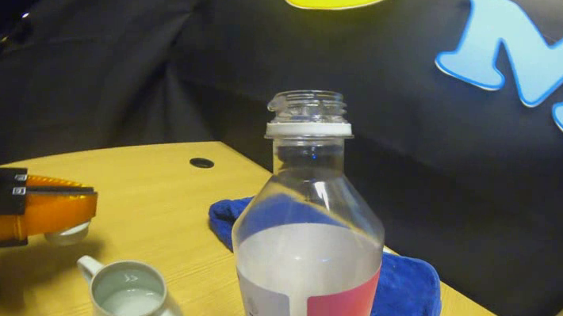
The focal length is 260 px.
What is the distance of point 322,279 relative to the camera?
0.214 feet

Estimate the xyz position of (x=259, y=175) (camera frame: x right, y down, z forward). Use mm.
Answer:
(-47, 42, 549)

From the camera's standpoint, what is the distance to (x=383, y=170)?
390 millimetres

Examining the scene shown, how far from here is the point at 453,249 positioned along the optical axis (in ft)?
1.006

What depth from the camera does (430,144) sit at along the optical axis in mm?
341

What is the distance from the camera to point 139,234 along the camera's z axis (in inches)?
10.27

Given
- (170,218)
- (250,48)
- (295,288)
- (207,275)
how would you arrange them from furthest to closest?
(250,48), (170,218), (207,275), (295,288)

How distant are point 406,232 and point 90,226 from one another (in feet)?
1.557

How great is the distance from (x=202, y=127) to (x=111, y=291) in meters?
0.619

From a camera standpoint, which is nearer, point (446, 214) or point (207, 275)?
point (207, 275)

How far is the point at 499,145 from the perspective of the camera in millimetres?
270

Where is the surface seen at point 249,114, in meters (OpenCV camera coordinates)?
(-0.077, -0.120, 0.597)

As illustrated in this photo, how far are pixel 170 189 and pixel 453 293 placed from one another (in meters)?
0.509

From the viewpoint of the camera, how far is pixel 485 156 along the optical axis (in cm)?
28.5

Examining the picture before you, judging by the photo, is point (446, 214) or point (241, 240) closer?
point (241, 240)

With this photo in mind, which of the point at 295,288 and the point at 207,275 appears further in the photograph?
the point at 207,275

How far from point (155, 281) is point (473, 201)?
412 millimetres

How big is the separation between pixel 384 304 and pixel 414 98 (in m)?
0.337

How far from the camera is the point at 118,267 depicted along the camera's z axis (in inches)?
5.75

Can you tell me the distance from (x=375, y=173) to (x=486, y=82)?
0.261m

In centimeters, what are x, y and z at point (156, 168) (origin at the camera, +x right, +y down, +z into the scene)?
(-24.9, 1.1, 46.4)

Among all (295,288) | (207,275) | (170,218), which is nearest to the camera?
(295,288)

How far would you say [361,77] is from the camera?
0.409 m
